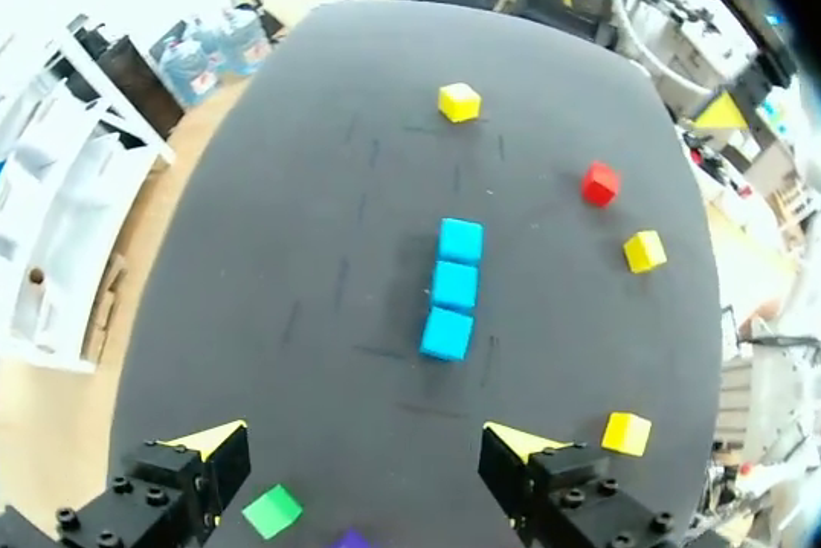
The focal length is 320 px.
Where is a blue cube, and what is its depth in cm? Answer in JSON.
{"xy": [446, 338], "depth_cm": 21.7}
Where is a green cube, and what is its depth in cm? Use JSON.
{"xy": [276, 509], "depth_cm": 20.1}
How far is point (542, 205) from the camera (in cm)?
26.3
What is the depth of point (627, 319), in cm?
22.7
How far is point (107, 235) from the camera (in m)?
1.082
